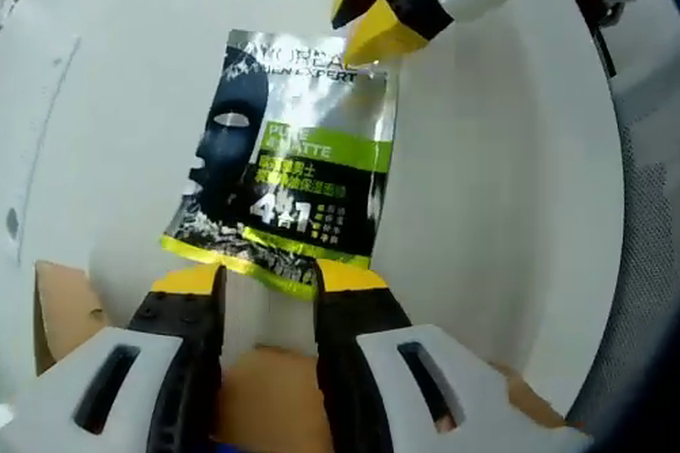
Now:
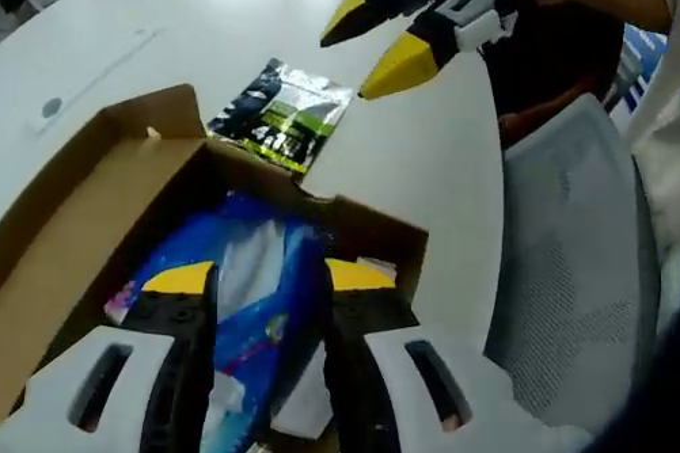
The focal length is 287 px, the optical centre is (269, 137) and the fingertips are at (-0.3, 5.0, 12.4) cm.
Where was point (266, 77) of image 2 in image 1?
[236, 74]
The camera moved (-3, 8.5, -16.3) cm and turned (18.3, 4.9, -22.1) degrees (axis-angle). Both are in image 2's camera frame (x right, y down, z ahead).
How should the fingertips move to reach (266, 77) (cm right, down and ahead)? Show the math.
In image 1: (236, 74)
Lens distortion: small
Without the rotation = (236, 74) rotated by (-18.3, -4.9, 22.1) degrees = (221, 152)
Shift in y = 152 − 77 = 75 px
Pixels from centre = 152 − 137 = 15 px
Depth = (focal length × move down − pixels from centre × move ahead) ÷ shift = (287 × 8.5 − 15 × (-16.3)) ÷ 75 = (2439.5 − (-244.5)) ÷ 75 = 2684 ÷ 75 = 35.8 cm
Right of the camera = (x − centre x) × depth ÷ focal length = (266 − 269) × 35.8 ÷ 287 = -0.4 cm
Down from the camera = (y − centre y) × depth ÷ focal length = (77 − 137) × 35.8 ÷ 287 = -7.5 cm
From the fingertips = (right, down, depth) − fingertips = (-0.4, -7.5, 35.8) − (-0.3, 5.0, 12.4) = (-0.1, -12.5, 23.4) cm
Between the fingers? no
